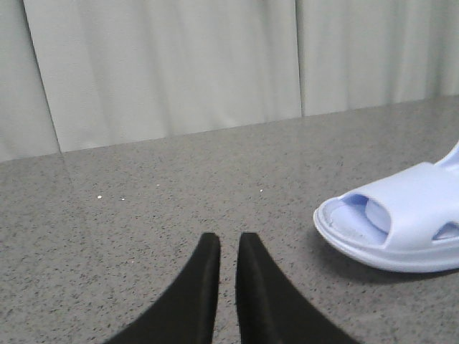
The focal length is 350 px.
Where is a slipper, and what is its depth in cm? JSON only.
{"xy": [396, 223], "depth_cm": 27.0}
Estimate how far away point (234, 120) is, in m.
0.656
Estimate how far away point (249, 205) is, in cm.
39.5
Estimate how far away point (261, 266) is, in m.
0.090
